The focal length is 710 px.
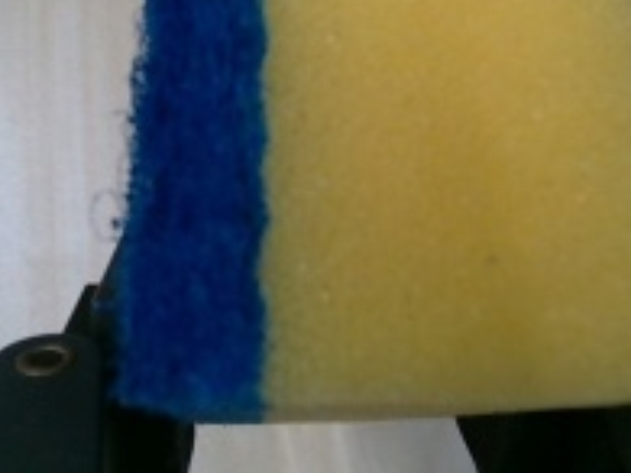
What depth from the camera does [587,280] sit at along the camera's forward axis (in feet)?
0.217

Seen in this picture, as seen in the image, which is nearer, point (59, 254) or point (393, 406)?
point (393, 406)

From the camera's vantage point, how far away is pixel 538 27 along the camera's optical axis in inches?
2.71

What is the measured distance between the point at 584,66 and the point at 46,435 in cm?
6.1

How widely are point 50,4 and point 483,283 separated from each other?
0.223 meters

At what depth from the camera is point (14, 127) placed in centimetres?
22.7

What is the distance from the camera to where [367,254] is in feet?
0.207

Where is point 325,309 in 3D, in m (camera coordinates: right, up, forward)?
(0.001, -0.006, 0.062)

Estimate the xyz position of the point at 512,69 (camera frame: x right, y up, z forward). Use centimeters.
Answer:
(1.8, 1.6, 6.8)

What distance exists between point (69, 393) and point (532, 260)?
0.149 ft

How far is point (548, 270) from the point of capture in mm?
66

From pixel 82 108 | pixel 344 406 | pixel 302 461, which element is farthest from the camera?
pixel 82 108

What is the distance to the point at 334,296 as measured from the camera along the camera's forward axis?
0.204 feet

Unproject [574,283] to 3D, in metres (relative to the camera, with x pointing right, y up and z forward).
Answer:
(0.023, -0.004, 0.066)

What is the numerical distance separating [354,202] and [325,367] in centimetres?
1.5

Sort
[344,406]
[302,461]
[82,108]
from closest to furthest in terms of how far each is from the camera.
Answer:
[344,406], [302,461], [82,108]

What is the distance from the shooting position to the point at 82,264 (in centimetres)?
21.7

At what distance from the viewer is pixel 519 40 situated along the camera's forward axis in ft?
0.224

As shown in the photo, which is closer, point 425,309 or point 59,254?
point 425,309

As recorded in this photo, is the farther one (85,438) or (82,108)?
(82,108)

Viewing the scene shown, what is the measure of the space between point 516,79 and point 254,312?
0.033m

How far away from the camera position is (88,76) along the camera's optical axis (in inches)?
9.15
